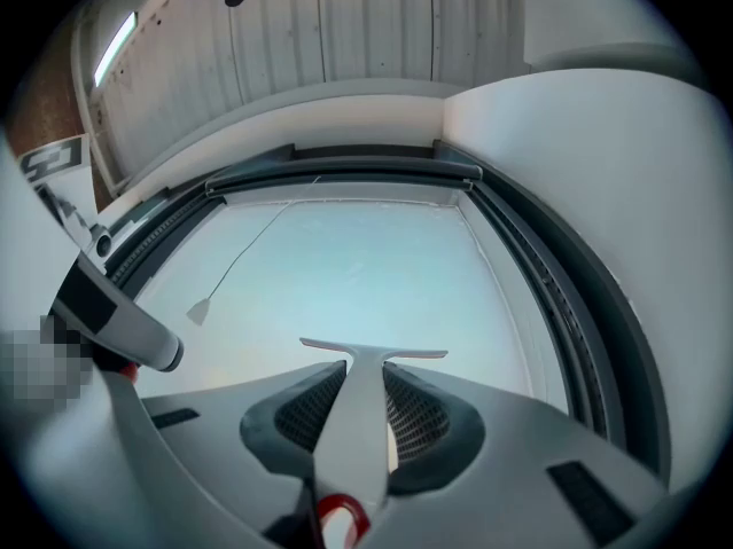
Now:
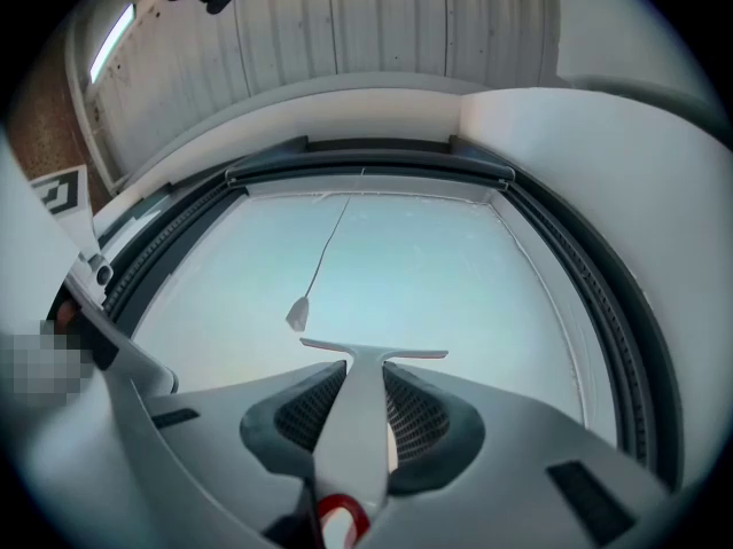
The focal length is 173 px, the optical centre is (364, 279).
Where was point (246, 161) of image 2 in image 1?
[228, 170]
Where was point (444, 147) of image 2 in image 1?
[427, 151]
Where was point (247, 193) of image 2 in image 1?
[225, 201]
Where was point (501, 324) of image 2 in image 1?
[429, 335]
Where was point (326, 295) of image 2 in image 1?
[260, 297]
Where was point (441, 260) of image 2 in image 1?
[377, 265]
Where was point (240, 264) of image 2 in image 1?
[205, 268]
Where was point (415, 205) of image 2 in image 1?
[373, 210]
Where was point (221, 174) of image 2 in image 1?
[205, 183]
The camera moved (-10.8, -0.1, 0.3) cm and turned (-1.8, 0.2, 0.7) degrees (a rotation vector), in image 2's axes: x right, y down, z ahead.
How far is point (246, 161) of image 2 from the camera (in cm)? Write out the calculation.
Same point in image 1: (228, 170)
Lens distortion: too large to triangulate
Estimated depth ≈ 49.3 cm
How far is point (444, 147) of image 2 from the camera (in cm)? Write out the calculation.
Same point in image 1: (427, 151)
Lens distortion: too large to triangulate
Estimated depth ≈ 81.3 cm
